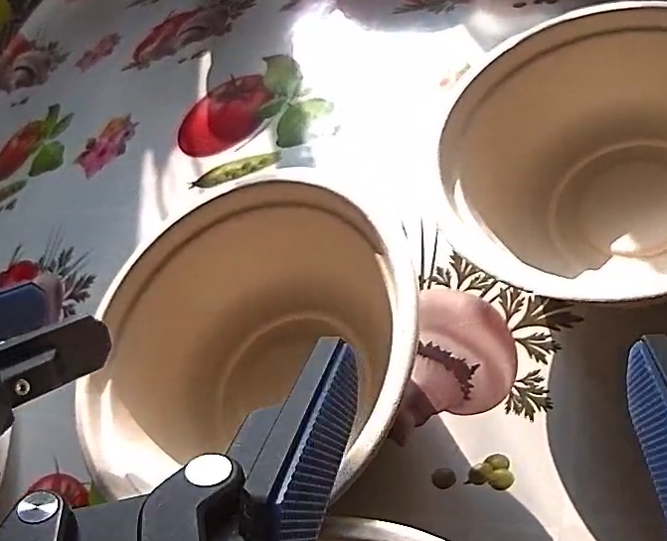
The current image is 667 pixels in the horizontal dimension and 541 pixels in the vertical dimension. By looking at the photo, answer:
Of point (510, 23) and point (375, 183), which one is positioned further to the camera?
point (510, 23)

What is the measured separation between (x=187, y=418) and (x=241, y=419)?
21 mm

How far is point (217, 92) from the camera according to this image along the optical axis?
37.6 centimetres

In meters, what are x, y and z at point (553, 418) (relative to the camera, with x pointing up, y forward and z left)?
(-0.048, 0.180, -0.067)

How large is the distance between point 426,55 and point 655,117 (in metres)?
0.141

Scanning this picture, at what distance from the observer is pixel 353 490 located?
0.197m

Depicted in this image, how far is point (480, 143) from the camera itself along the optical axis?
0.210 m

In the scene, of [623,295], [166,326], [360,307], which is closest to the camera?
[623,295]

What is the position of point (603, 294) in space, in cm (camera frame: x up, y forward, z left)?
(-0.7, 14.0, -6.6)

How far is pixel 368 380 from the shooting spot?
8.28 inches

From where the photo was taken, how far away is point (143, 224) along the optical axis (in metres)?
0.329

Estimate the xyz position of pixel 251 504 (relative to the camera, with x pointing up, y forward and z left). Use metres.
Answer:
(-0.033, 0.081, 0.013)

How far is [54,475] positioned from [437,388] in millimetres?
189

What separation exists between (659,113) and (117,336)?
0.223 m

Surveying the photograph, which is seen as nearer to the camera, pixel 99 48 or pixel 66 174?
pixel 66 174

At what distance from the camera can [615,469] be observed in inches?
6.39

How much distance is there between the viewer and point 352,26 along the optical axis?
1.173 ft

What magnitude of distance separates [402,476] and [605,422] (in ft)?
0.222

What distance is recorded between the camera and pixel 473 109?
211 millimetres

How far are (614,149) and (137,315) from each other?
0.196 metres

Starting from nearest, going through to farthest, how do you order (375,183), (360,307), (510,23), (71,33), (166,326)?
1. (360,307)
2. (166,326)
3. (375,183)
4. (510,23)
5. (71,33)

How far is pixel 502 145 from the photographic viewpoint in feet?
0.702
